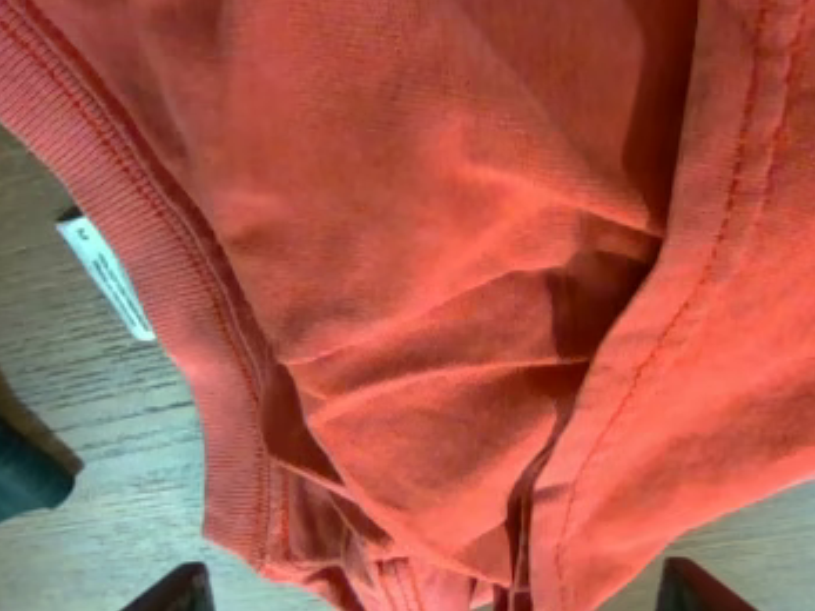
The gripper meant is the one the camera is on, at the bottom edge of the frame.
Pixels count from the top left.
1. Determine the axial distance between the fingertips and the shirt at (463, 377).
58mm
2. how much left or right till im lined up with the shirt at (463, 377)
right by 5mm
